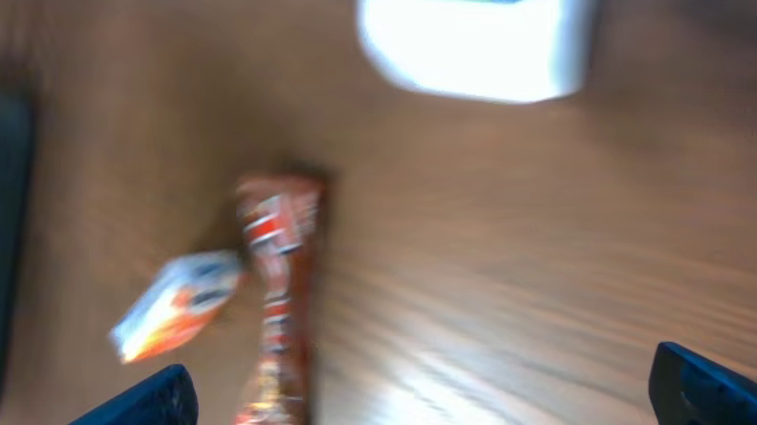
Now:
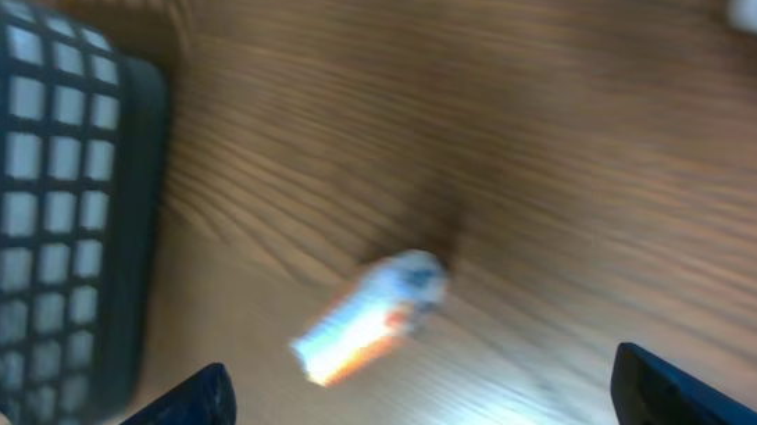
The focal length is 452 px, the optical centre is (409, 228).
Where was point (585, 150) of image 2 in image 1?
[338, 165]
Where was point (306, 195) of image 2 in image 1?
[145, 210]
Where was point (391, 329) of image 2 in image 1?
[177, 310]
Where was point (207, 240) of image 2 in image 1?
[65, 255]
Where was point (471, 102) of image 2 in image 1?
[262, 129]
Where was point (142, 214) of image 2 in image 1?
[4, 234]
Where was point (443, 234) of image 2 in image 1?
[246, 236]
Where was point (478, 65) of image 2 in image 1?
[266, 101]
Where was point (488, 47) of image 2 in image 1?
[272, 87]
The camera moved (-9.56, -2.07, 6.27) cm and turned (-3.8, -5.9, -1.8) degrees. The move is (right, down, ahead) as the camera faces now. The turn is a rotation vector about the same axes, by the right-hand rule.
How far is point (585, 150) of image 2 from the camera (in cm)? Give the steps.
Match in image 1: (338, 165)
Lens distortion: small
With the camera's turn undone = (338, 165) rotated by (3.8, 5.9, 1.8) degrees = (387, 133)
Parallax in x = 387 − 585 = -198 px
Pixels from centre = 387 − 409 = -22 px
Depth = (focal length × move right − pixels from centre × move ahead) / parallax = (452 × (-9.56) − (-22) × 6.27) / (-198) = (-4321.12 − (-137.94)) / (-198) = -4183.18 / (-198) = 21.1 cm
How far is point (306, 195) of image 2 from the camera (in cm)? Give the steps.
Match in image 1: (145, 210)
Lens distortion: small
With the camera's turn undone = (145, 210) rotated by (3.8, 5.9, 1.8) degrees = (204, 174)
Parallax in x = 204 − 306 = -102 px
Pixels from centre = 204 − 409 = -205 px
Depth = (focal length × move right − pixels from centre × move ahead) / parallax = (452 × (-9.56) − (-205) × 6.27) / (-102) = (-4321.12 − (-1285.35)) / (-102) = -3035.77 / (-102) = 29.8 cm
